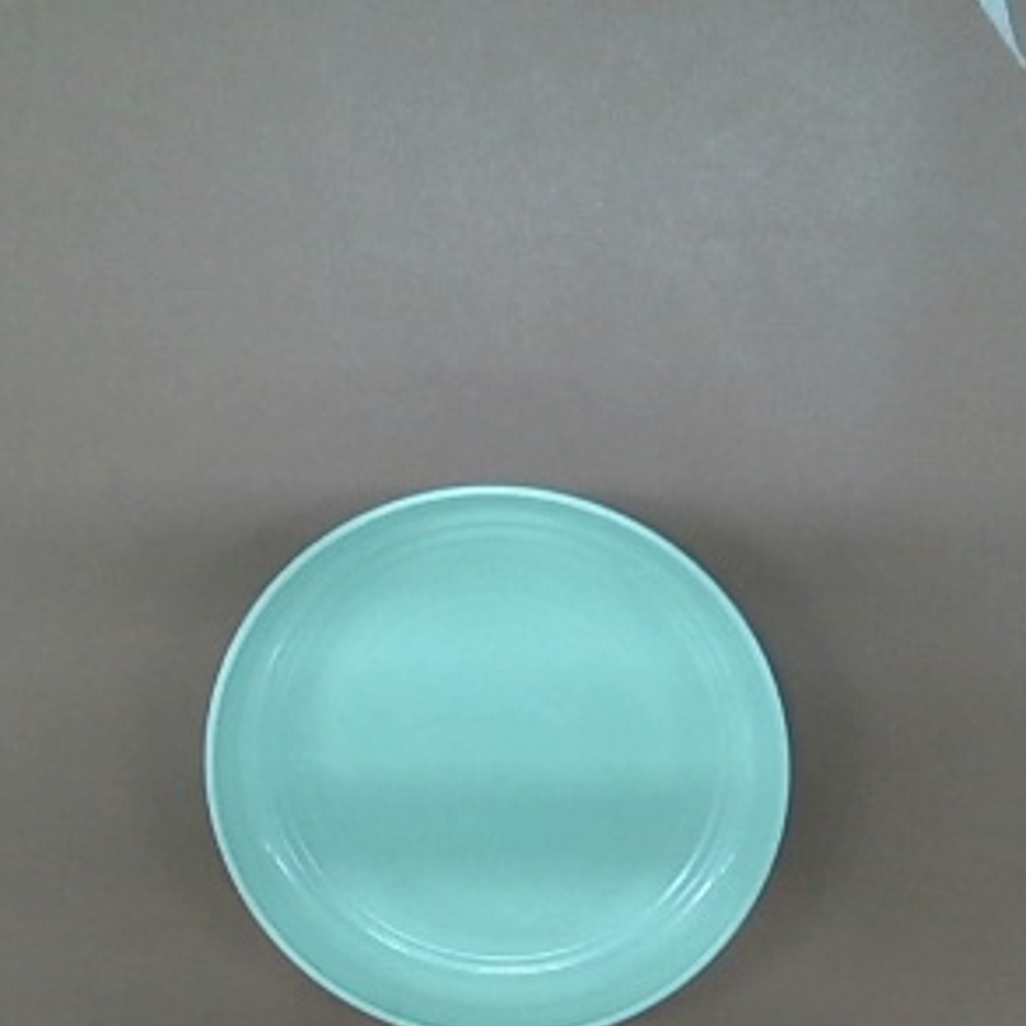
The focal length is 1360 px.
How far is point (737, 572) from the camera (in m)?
0.462
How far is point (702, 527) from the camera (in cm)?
45.9
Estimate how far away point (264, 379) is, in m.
0.455
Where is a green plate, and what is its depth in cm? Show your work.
Location: (495, 765)
Endpoints: (208, 765), (786, 765)
Apparent size = 786 - 208 = 578 px
Physical size: about 19.6 cm
Distance = focal length * physical size / apparent size = 1360 * 19.6 / 578 = 46.1 cm
